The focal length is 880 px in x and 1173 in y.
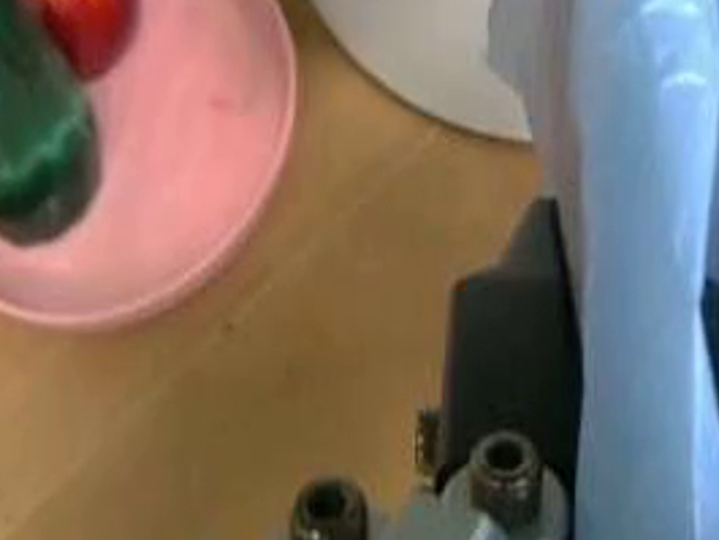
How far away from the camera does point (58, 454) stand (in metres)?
0.486

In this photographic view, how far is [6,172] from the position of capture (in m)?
0.496

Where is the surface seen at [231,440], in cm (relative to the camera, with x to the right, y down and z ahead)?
(-6.4, 6.7, 48.1)

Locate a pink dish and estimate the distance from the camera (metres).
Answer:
[202,139], 0.545 metres

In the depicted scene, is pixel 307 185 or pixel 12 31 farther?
pixel 307 185

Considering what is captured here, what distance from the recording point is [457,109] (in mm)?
525

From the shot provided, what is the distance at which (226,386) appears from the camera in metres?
0.493

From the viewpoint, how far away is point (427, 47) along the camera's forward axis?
19.75 inches

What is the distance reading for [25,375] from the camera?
0.504m

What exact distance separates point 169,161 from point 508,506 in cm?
47.2

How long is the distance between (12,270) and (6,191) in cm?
3.4

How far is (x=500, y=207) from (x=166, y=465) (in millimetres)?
213

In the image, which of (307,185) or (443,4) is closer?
(443,4)

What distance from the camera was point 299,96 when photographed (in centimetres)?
56.0

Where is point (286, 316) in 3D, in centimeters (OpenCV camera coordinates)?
(-3.9, 1.9, 50.6)

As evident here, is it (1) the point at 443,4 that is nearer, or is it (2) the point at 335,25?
(1) the point at 443,4

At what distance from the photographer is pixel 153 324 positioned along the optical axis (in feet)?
1.673

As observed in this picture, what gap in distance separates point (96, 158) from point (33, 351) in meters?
0.088
